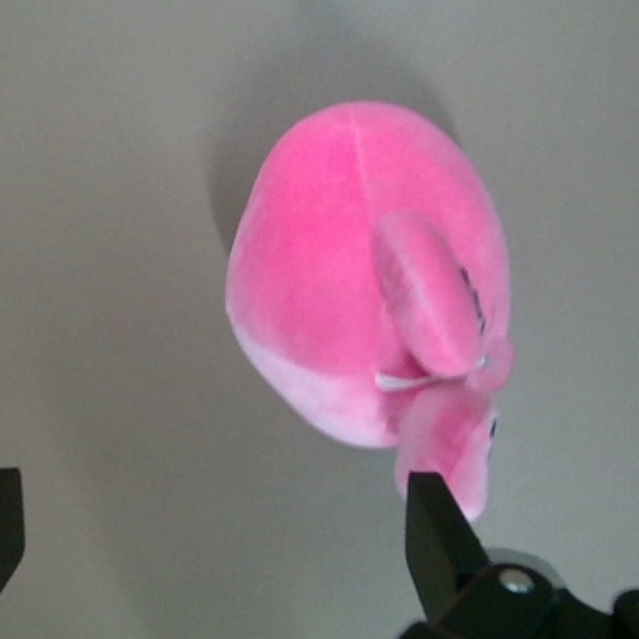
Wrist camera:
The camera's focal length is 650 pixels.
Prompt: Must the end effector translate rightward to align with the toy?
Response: Yep.

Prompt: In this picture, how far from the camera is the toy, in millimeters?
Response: 254 mm.

